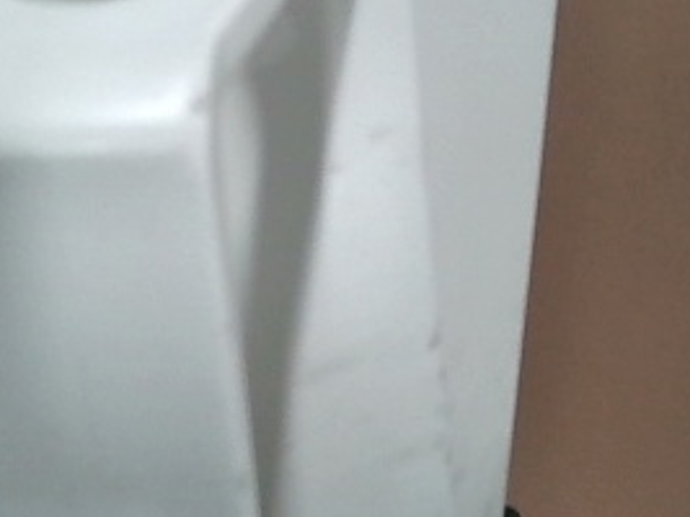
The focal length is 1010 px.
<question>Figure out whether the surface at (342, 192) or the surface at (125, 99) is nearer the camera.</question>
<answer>the surface at (125, 99)</answer>
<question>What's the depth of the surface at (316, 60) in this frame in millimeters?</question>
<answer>100 mm</answer>
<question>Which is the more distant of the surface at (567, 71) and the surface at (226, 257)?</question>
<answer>the surface at (567, 71)</answer>
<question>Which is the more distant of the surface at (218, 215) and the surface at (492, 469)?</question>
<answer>the surface at (492, 469)</answer>
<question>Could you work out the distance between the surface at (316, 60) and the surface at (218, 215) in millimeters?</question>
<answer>22 mm</answer>
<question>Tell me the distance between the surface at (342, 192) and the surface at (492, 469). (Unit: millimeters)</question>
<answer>49 mm</answer>
